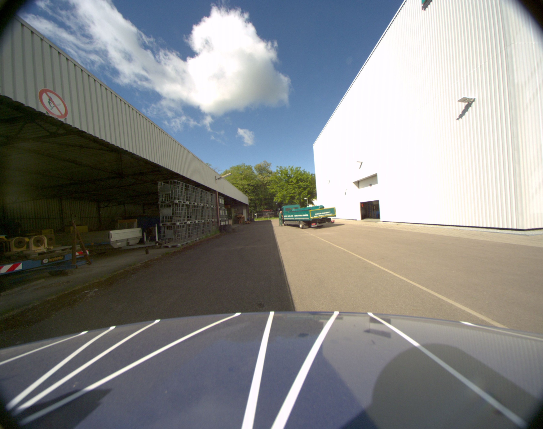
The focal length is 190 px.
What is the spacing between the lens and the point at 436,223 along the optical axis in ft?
36.4

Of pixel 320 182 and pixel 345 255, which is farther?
pixel 320 182

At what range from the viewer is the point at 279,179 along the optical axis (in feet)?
191

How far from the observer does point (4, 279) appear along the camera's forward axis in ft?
13.2

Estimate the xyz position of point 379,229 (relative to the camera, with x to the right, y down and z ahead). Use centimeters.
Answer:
(757, 88, 1345)

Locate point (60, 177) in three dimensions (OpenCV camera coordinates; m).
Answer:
(-13.63, -2.51, 12.23)

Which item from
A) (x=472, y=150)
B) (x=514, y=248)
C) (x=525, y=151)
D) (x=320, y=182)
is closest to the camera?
(x=514, y=248)

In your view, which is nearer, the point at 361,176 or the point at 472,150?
the point at 472,150

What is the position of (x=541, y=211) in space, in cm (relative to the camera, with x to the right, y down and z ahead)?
(1024, -18, 725)

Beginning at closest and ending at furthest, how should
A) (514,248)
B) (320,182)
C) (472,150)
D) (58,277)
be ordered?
1. (58,277)
2. (514,248)
3. (472,150)
4. (320,182)

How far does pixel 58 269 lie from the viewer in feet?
17.0

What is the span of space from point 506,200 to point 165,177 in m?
20.6

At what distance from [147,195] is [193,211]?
43.4 feet

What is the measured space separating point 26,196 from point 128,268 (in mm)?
16844

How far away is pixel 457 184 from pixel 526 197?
2633mm

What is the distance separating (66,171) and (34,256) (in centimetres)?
1002

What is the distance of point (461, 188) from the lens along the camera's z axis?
373 inches

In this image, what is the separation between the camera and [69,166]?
35.5 feet

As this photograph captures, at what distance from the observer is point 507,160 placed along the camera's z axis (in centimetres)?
758

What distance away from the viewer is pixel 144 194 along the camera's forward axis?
2169 centimetres

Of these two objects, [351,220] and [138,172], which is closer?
[138,172]

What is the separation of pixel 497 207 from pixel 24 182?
1008 inches

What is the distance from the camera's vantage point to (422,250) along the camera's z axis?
690cm
